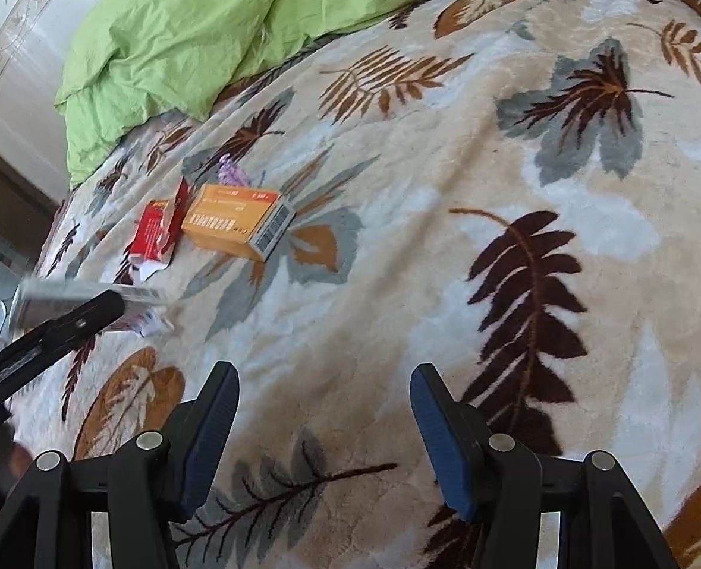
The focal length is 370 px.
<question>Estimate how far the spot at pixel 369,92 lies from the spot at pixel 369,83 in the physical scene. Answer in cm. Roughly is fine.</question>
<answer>2</answer>
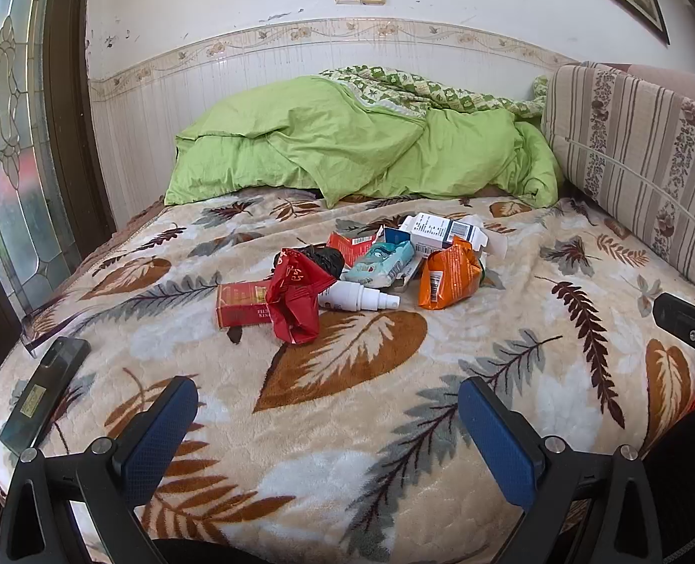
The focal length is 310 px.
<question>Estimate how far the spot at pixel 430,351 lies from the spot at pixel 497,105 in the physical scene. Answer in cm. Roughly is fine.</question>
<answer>87</answer>
